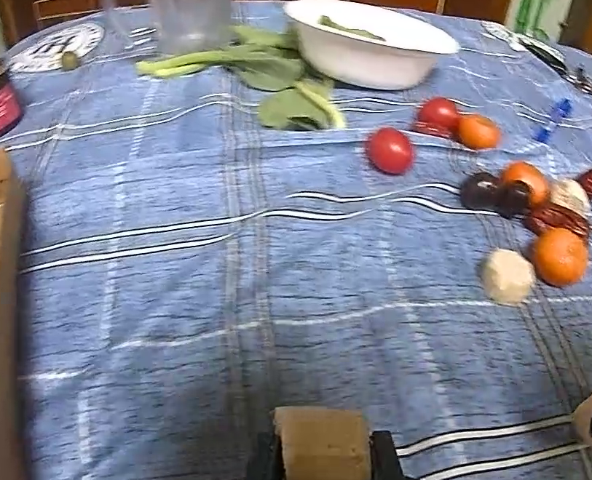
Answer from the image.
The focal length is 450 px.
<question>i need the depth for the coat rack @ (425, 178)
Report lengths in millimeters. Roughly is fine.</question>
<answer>not in the image</answer>
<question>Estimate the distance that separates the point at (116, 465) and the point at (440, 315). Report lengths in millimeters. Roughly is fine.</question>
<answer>~161 mm</answer>
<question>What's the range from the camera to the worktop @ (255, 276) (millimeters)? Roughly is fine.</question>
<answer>~214 mm</answer>
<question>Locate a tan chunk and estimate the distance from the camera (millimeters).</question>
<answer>(324, 479), 94 mm</answer>
